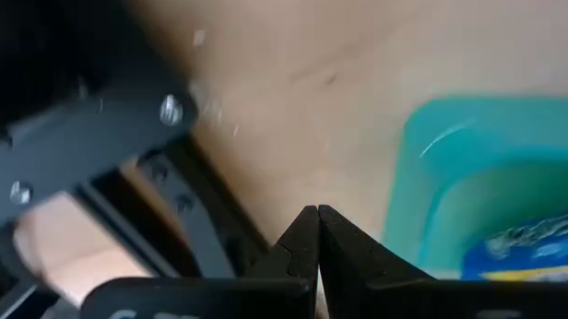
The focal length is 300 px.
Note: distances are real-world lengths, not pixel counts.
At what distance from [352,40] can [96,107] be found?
0.10 m

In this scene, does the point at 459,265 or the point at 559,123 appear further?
the point at 459,265

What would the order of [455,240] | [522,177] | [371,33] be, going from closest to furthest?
[371,33], [522,177], [455,240]

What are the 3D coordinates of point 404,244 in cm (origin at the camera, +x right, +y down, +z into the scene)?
(6.6, 4.7, 16.2)

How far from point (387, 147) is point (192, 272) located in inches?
4.91

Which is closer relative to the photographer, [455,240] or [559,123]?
[559,123]

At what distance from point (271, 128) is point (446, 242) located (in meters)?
0.11

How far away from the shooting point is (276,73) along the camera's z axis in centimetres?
12.1

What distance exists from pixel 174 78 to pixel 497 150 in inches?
5.44

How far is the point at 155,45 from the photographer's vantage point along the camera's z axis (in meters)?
0.11

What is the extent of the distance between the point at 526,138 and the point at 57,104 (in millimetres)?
190

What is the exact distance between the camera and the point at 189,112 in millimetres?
119

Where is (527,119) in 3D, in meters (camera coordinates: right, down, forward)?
(0.100, -0.016, 0.120)

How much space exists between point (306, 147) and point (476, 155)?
0.248 feet

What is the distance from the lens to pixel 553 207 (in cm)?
14.0

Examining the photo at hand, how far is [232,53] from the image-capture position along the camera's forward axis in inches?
4.69

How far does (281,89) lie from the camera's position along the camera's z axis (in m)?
0.12

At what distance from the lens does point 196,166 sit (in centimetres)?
13.9

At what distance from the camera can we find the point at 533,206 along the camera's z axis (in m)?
0.14

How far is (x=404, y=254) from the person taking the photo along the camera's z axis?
0.17 meters

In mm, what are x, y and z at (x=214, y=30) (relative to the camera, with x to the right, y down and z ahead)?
(-27, -50, 116)

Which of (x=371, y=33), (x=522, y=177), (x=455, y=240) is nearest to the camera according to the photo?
(x=371, y=33)
